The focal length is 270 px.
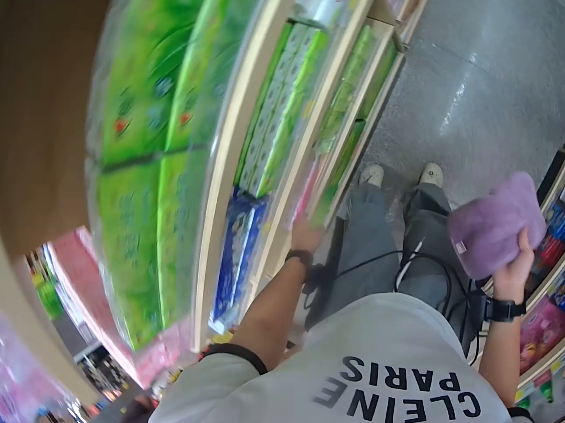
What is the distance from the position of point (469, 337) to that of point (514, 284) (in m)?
0.159

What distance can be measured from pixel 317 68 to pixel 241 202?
0.970 feet

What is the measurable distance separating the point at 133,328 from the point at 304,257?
1.175 feet

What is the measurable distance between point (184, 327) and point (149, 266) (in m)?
0.218

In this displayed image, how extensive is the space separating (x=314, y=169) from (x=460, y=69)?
33.07 inches

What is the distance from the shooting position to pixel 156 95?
197mm

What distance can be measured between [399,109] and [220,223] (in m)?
1.015

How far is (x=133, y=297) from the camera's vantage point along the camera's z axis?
30.8cm

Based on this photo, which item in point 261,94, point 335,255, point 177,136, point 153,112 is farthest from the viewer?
point 335,255

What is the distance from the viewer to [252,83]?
0.272 m

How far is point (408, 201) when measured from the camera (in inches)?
41.76

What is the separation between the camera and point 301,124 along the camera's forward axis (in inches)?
18.69

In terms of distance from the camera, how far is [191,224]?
1.128 ft

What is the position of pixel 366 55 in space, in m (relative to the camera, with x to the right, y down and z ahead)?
(0.198, -0.398, 0.569)

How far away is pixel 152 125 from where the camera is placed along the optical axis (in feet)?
0.695

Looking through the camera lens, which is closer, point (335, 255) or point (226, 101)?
point (226, 101)

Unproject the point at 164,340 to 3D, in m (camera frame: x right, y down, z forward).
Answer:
(-0.228, 0.236, 0.423)

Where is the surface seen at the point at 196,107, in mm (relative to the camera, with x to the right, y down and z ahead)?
(-89, -103, 245)

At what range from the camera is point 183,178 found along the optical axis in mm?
291

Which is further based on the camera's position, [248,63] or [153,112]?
[248,63]

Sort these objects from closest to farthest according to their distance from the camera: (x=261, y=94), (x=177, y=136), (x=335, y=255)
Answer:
(x=177, y=136), (x=261, y=94), (x=335, y=255)

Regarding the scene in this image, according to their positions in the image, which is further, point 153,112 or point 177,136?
point 177,136

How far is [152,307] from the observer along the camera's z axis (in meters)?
0.358
